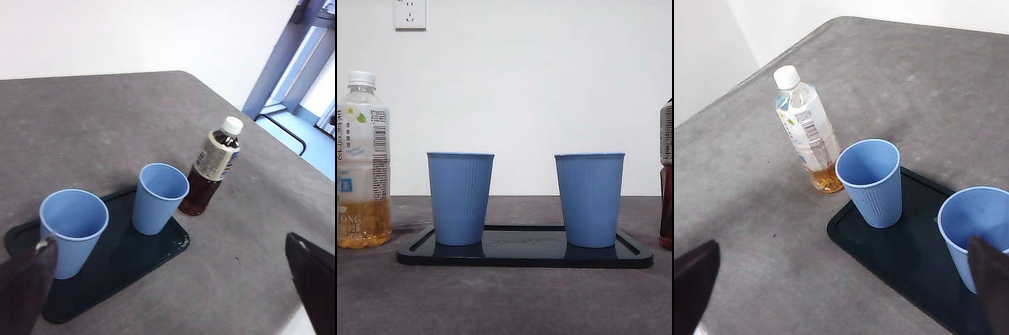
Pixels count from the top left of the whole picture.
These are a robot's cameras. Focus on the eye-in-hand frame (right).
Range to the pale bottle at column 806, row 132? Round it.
19 inches
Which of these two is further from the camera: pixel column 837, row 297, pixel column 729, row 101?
pixel column 729, row 101
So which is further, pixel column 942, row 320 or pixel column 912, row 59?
pixel column 912, row 59
